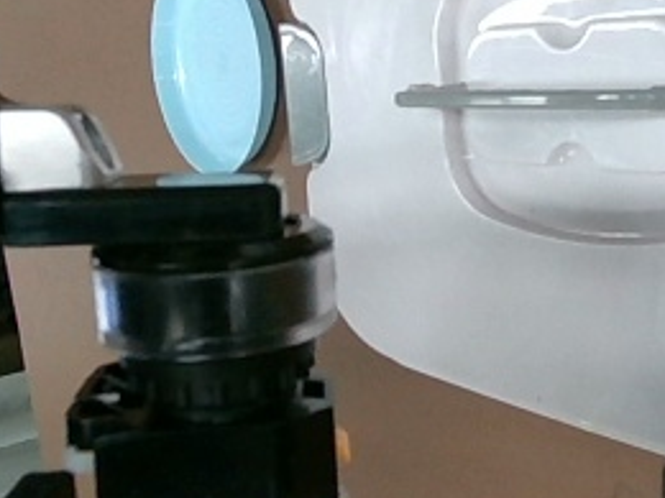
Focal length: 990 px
> the depth at the switch at (213, 471)? Tell me briefly.
Estimated at 15.0 cm.
> the depth at the surface at (244, 90)? Tell me briefly.
Estimated at 78.3 cm.
> Range to the surface at (269, 70)? Answer in a sentence.
That's 74.4 cm.
> The switch at (213, 471) to the surface at (187, 157), how far? Answer in a sentence.
That's roughly 73.9 cm.
> What's the difference between how far the surface at (425, 420) is and how far the surface at (98, 443) is from the camera? Tell me briefly.
Approximately 52.9 cm.
> Do you think the surface at (187, 157) or the surface at (599, 476) is closer to the camera? Tell me briefly.
Looks like the surface at (599, 476).
